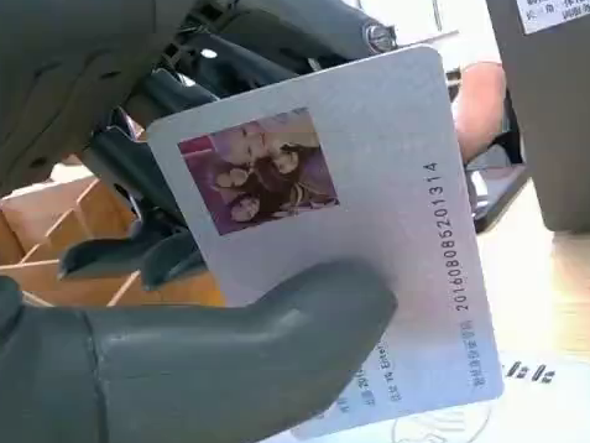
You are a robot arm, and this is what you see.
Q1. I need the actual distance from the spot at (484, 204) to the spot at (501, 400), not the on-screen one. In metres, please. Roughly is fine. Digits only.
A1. 0.29

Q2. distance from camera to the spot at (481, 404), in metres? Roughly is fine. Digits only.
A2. 0.15

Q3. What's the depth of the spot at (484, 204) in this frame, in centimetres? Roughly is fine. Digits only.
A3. 41

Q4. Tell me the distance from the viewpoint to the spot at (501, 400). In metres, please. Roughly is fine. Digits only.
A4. 0.15

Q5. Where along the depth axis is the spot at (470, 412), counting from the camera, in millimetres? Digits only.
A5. 147

